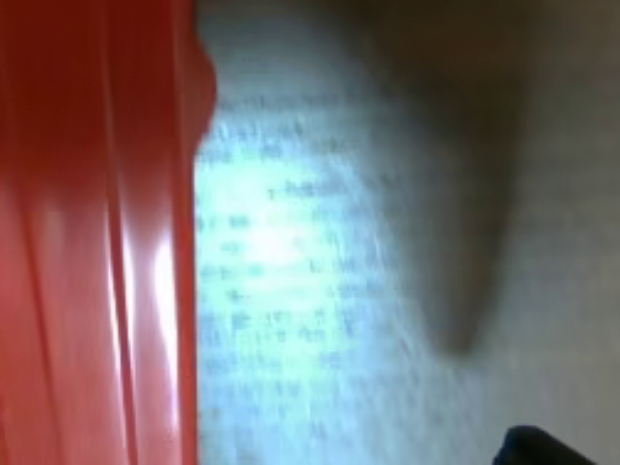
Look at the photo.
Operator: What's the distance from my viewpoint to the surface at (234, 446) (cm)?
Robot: Estimated at 11.1 cm.
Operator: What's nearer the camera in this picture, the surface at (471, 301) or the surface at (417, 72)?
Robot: The surface at (417, 72), I think.
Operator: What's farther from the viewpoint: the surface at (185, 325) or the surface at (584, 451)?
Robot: the surface at (584, 451)
